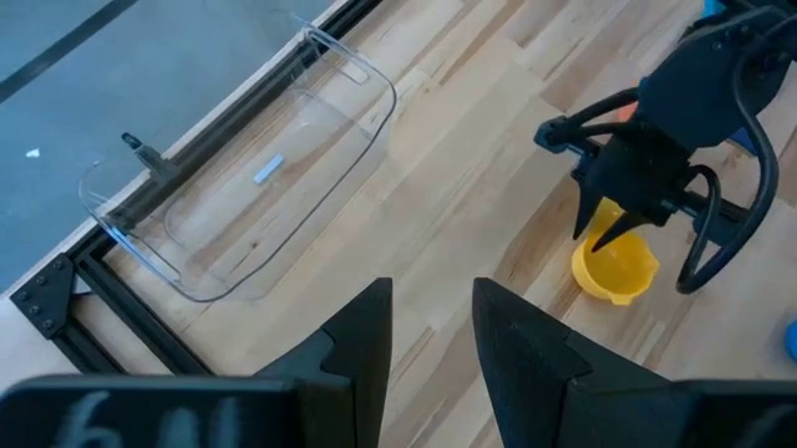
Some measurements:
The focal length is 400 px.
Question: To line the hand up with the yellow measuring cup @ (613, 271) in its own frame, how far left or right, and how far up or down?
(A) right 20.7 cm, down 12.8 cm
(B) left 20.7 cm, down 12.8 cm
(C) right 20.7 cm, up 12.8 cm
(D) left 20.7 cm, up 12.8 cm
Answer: A

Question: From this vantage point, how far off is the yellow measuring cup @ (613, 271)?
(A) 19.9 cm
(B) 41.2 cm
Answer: B

